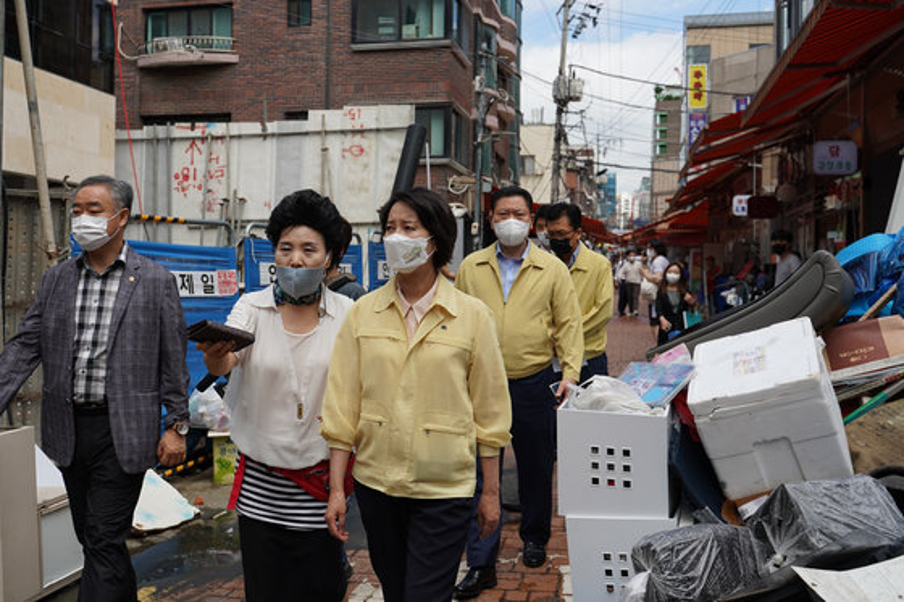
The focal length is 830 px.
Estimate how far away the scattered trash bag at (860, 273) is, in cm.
531.2
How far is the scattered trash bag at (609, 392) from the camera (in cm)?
368.4
